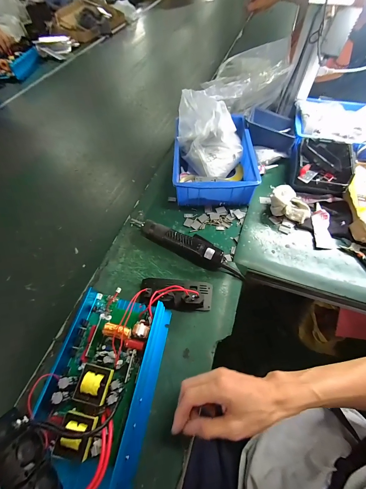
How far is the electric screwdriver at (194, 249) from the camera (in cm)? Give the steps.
Opposite edges: (131, 218), (244, 279)
Physical span across the line of sight: about 29.0 cm
Span in the image = sqrt((244 - 131)^2 + (279 - 218)^2) = 128 px
Focal length: about 210 px
Depth = focal length * physical span / span in the image = 210 * 29.0 / 128 = 47.6 cm
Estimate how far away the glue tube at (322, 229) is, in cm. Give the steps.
Opposite edges: (316, 203), (326, 249)
Physical span across the line of sight: about 11.0 cm
Span in the image = sqrt((326 - 316)^2 + (249 - 203)^2) = 47 px
Depth = focal length * physical span / span in the image = 210 * 11.0 / 47 = 49.1 cm
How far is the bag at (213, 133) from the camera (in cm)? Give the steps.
Opposite edges: (191, 89), (221, 178)
Physical span across the line of sight: about 23.9 cm
Span in the image = sqrt((221 - 191)^2 + (178 - 89)^2) = 94 px
Depth = focal length * physical span / span in the image = 210 * 23.9 / 94 = 53.4 cm
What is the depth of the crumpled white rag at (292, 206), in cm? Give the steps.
Opposite edges: (270, 209), (310, 209)
Physical span across the line of sight: about 9.5 cm
Span in the image = 310 - 270 = 40 px
Depth = focal length * physical span / span in the image = 210 * 9.5 / 40 = 49.9 cm
